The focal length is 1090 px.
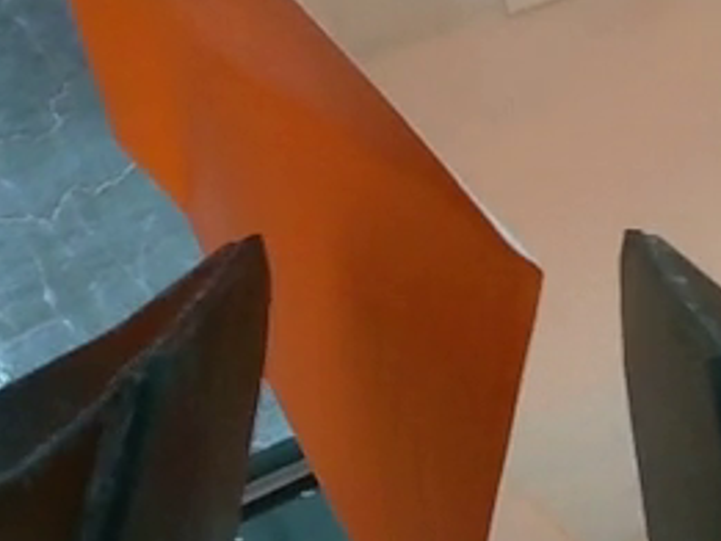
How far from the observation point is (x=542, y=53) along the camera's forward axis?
34.8 cm

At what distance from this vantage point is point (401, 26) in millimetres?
373

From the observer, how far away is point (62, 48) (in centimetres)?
34.5

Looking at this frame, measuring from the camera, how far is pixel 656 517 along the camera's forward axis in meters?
0.13

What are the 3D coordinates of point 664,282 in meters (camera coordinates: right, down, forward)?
(0.036, 0.001, 0.126)

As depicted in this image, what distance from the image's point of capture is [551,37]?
0.36 metres

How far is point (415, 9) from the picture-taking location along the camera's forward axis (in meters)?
0.37

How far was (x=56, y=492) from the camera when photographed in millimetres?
79

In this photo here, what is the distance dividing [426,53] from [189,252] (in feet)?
0.35

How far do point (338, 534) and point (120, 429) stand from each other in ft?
1.20

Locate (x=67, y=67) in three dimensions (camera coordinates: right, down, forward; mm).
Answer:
(-93, -65, 348)

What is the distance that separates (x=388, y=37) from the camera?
1.224 feet

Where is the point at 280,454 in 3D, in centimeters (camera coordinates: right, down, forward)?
(-2.9, 6.8, 42.8)

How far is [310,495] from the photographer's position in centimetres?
43.6
